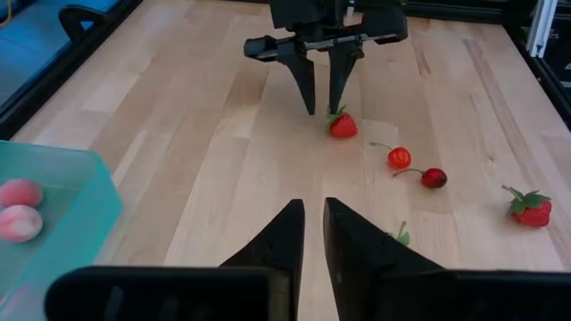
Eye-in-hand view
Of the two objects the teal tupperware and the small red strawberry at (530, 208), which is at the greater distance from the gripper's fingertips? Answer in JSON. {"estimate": "small red strawberry"}
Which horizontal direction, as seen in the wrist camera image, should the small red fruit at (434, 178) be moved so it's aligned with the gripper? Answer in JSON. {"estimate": "left"}
